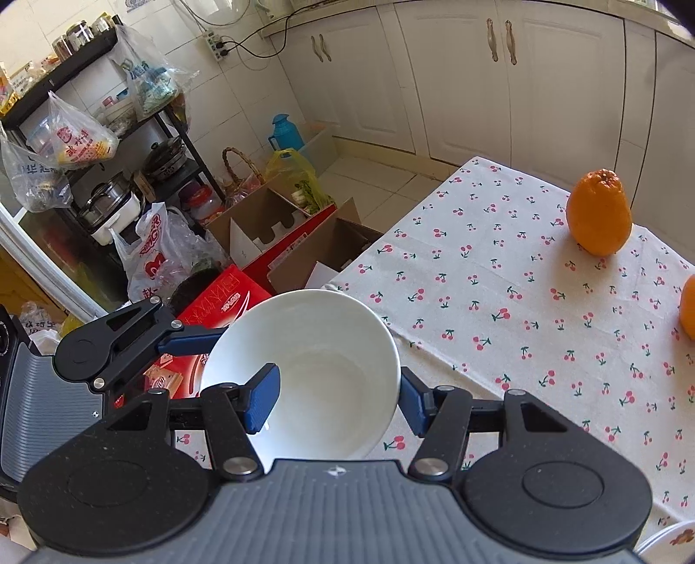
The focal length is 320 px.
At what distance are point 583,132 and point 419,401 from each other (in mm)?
991

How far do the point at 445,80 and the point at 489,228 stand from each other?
2.863ft

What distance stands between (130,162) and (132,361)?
1.50 meters

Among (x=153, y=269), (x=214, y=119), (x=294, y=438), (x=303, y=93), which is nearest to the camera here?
(x=294, y=438)

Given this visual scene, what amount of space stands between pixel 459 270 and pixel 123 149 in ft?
5.06

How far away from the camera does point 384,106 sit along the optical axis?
3.903ft

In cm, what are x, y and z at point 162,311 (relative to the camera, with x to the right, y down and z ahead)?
(-11.4, 0.9, 19.1)

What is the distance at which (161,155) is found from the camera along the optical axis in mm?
1139

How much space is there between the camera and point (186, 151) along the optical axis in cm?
122.1

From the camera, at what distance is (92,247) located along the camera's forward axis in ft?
3.43

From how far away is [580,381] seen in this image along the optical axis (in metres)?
0.21

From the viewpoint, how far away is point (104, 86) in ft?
3.02

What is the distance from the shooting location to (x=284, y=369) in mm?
176

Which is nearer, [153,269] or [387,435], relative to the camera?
[387,435]

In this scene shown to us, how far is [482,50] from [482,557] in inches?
42.88

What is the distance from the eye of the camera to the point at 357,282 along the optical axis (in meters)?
0.35

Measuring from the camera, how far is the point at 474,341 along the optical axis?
268 millimetres

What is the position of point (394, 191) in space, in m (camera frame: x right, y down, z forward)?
(0.252, -0.465, 1.346)

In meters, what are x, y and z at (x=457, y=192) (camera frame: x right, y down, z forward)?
(0.158, -0.137, 0.386)

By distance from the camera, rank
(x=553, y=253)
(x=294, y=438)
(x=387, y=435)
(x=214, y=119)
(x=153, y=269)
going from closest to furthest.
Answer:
(x=294, y=438)
(x=387, y=435)
(x=553, y=253)
(x=153, y=269)
(x=214, y=119)

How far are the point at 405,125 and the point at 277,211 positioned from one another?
66.0 cm

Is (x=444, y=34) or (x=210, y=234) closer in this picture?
(x=444, y=34)

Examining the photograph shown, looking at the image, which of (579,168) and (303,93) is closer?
(579,168)
